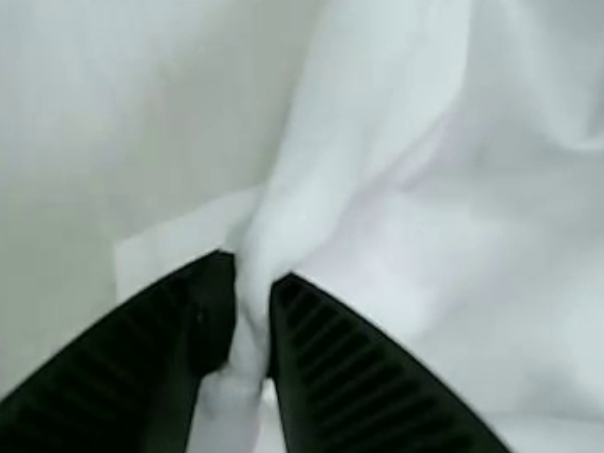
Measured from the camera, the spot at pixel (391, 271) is 18.5 centimeters away.
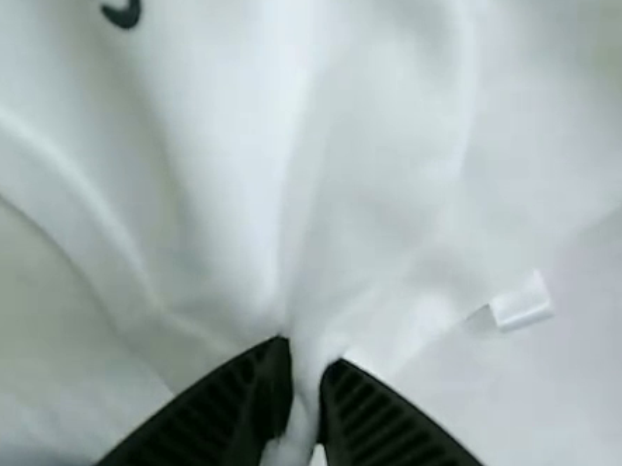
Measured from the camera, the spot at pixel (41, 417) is 16.0 centimeters away.
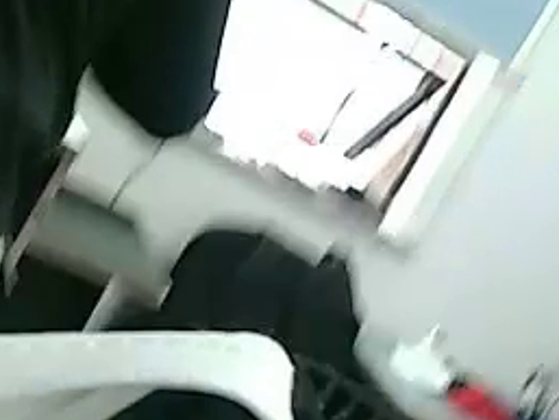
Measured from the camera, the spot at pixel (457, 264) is 246.1 centimeters away.
